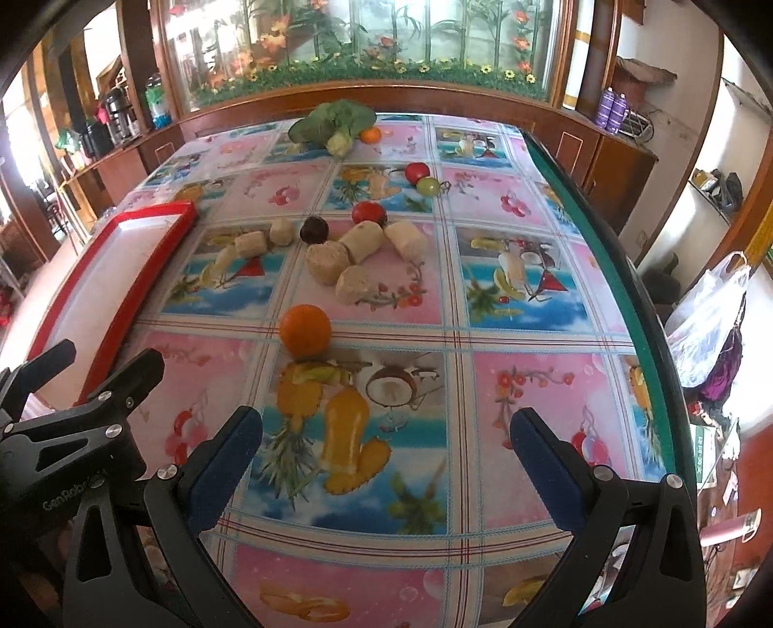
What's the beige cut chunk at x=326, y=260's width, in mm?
34 mm
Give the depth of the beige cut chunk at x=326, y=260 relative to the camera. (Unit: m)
0.230 m
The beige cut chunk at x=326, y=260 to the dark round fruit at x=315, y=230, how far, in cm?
5.4 cm
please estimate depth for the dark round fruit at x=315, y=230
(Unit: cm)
26.4 cm
